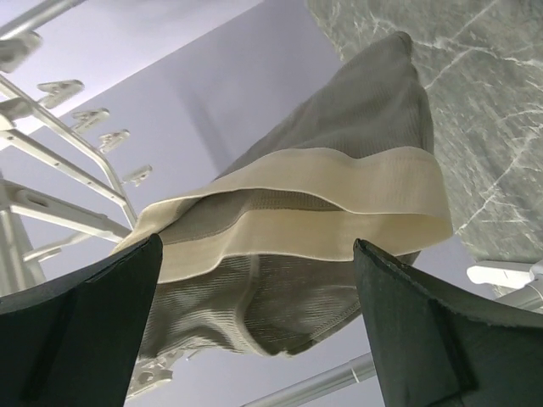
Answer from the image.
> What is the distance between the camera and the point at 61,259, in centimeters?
69.9 cm.
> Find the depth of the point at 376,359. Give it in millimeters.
118 mm.
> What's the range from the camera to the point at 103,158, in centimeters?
55.7 cm.
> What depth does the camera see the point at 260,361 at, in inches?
23.9 in.
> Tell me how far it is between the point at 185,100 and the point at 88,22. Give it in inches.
8.8 in.
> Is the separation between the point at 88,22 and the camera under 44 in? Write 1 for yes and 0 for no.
1
